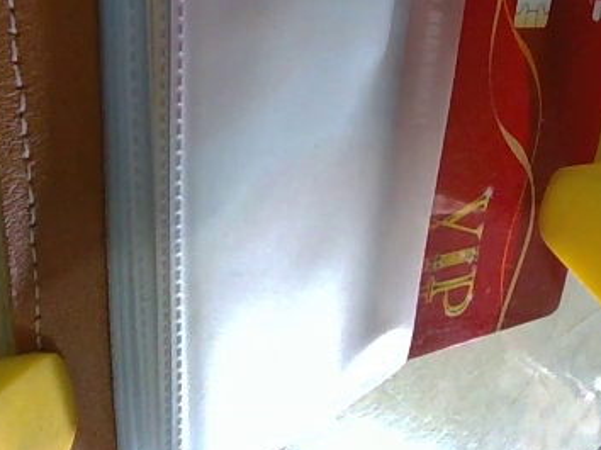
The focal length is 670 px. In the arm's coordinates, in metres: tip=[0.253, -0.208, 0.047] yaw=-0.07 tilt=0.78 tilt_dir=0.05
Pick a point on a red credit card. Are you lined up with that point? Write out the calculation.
Red credit card: pixel (549, 0)
Going straight down, the gripper lands at: (267, 328)
Gap right in the image ~ 0.058 m
Gap up in the image ~ 0.045 m
Image right, in the arm's axes = (cos(yaw), sin(yaw)) = (cos(-0.07), sin(-0.07)) = (0.998, -0.070)
Image up, in the arm's axes = (-sin(yaw), cos(yaw)) = (0.070, 0.998)
Move = gap right * image right + gap up * image up = 0.058 * (0.998, -0.070) + 0.045 * (0.070, 0.998) = (0.061, 0.041) m
Target = tip + move = (0.253, -0.208) + (0.061, 0.041) = (0.314, -0.167) m
Distance to move = sqrt(0.061**2 + 0.041**2) = 0.073 m
Lined up (within 0.02 m)? 0.073 >= 0.02, so no
